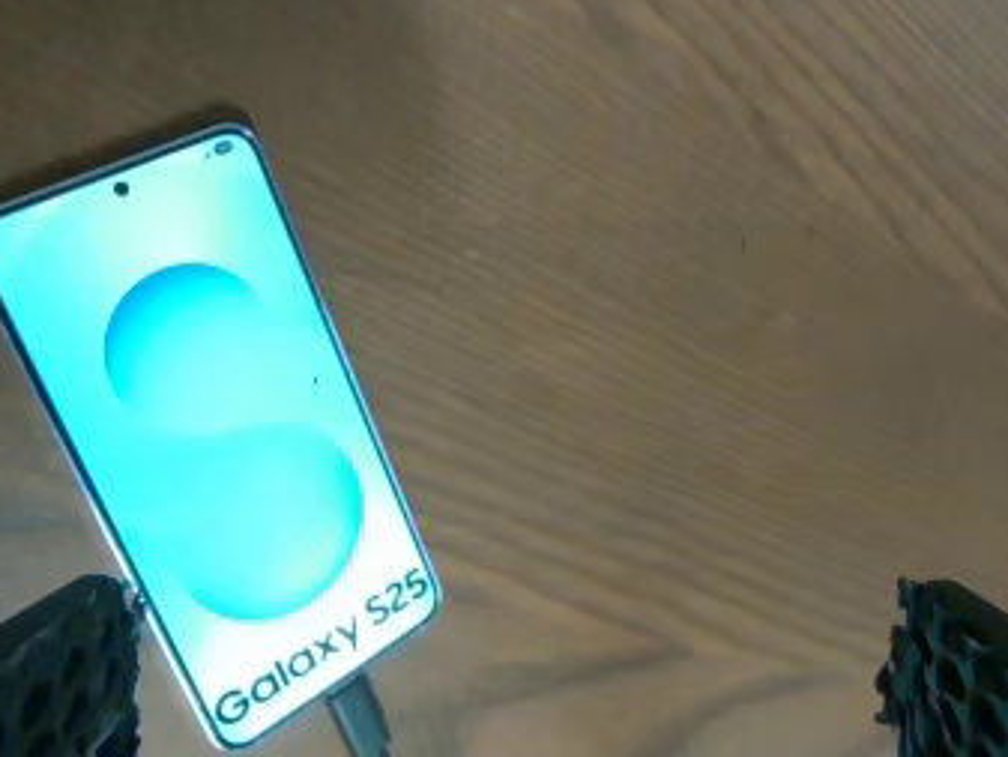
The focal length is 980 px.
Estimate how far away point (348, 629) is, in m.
0.259
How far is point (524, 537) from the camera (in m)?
0.303
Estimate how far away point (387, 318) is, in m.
0.271
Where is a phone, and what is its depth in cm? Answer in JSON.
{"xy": [139, 264], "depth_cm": 22.4}
